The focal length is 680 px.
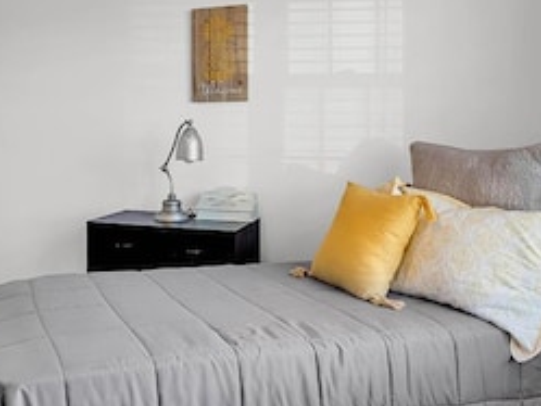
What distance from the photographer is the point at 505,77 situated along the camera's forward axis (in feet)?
10.3

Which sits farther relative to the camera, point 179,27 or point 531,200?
point 179,27

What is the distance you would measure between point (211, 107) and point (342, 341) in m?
1.80

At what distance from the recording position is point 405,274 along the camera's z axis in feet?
7.95

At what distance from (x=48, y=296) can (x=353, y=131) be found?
5.59 feet

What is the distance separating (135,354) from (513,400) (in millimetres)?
1123

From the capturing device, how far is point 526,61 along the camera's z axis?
10.1 ft

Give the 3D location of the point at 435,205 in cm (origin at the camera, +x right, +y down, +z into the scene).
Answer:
(56, 0, 258)

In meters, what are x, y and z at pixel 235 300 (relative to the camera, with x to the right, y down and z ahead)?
(-0.13, 0.31, 2.28)

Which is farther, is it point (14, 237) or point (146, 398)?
point (14, 237)

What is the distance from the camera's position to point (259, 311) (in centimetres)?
216

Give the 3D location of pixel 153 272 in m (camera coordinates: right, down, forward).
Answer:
(-0.45, 0.26, 2.56)

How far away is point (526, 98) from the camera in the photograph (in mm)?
3106

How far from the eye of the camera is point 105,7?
11.8 feet

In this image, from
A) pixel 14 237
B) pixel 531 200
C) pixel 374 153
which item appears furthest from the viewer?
pixel 14 237

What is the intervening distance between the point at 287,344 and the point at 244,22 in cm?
194

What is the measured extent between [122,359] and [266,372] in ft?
1.25

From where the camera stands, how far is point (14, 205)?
12.7 feet

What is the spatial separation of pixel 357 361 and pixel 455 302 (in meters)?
0.46

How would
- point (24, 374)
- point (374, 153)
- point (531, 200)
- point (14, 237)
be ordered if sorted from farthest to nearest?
point (14, 237)
point (374, 153)
point (531, 200)
point (24, 374)

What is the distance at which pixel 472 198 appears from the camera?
2.69m

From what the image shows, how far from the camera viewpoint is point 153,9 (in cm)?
353

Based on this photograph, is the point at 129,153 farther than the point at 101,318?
Yes
